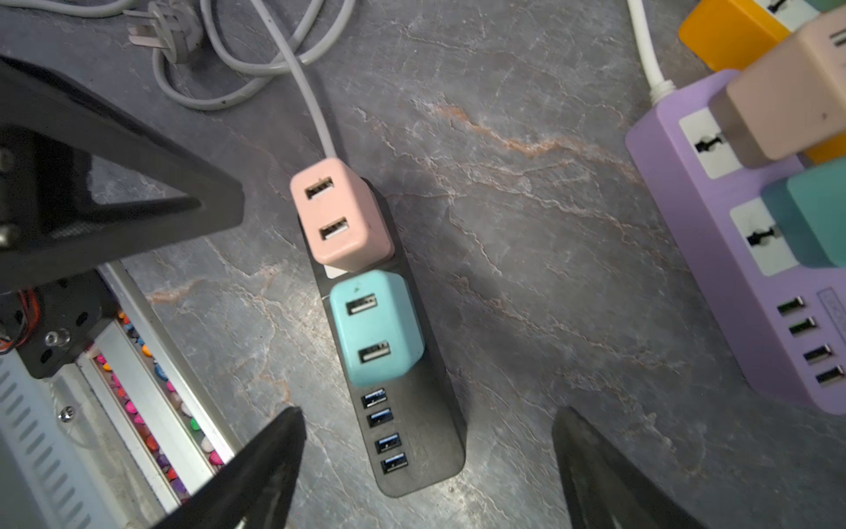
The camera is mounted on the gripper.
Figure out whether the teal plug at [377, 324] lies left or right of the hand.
Should be left.

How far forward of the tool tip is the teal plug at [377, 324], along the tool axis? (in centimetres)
Something like 3.2 centimetres.

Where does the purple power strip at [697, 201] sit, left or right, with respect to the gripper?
right

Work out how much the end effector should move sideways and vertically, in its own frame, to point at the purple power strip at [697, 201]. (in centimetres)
It's 14.1 centimetres to the right and 4.2 centimetres up.

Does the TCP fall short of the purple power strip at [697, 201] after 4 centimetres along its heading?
yes

